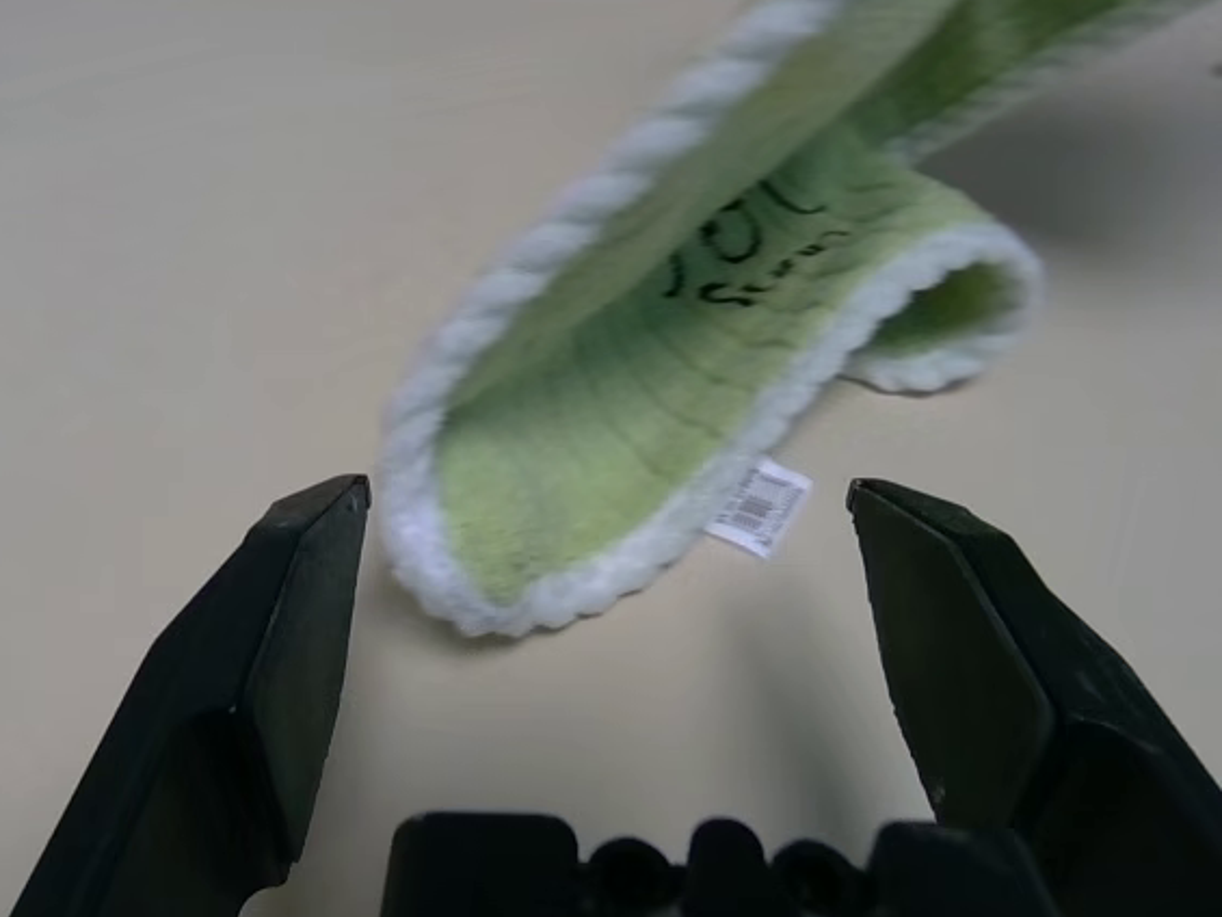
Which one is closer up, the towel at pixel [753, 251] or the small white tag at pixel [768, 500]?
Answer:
small white tag
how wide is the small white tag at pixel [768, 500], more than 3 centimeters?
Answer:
No
